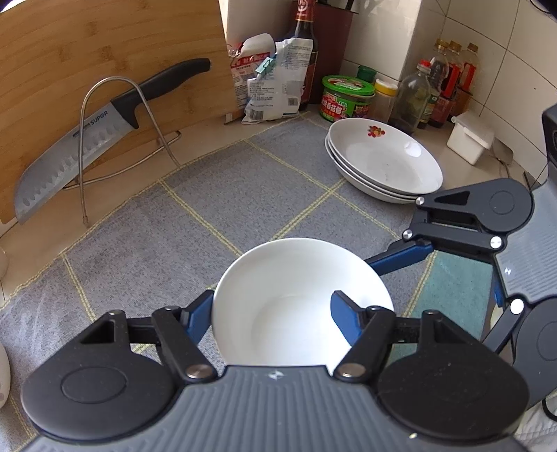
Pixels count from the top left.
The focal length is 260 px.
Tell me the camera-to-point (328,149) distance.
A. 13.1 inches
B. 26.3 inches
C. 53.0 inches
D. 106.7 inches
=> A
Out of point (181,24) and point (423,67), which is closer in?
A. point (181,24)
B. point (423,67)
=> A
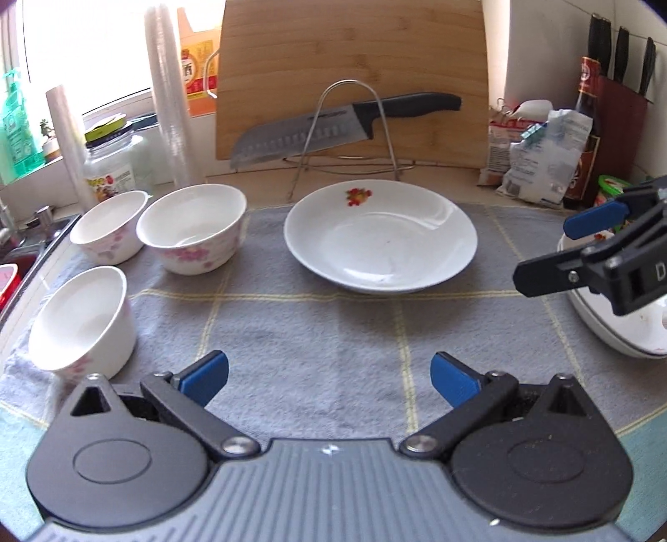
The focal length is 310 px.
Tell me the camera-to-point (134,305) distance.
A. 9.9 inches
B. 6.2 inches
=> A
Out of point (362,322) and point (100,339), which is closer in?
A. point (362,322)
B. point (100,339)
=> B
